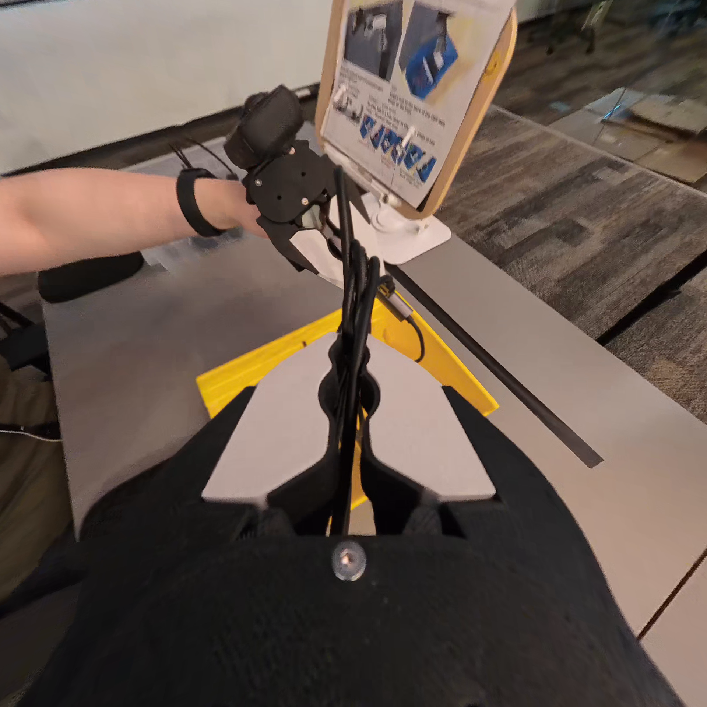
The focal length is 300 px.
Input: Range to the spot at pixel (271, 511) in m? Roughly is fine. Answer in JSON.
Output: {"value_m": 0.06}
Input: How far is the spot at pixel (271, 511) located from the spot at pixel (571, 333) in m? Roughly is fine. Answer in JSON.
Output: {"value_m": 0.57}
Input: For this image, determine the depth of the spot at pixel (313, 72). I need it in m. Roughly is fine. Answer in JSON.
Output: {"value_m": 2.69}
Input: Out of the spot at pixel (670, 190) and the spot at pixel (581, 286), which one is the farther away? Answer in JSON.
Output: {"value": "spot at pixel (670, 190)"}
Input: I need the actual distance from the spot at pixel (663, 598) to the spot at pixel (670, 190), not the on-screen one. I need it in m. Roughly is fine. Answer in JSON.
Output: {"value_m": 2.57}
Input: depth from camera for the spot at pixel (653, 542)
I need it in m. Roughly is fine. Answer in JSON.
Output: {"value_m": 0.34}
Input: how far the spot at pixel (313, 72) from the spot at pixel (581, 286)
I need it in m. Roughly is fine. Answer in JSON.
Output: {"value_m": 2.94}
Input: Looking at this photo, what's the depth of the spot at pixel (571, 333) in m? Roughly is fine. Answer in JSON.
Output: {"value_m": 0.49}
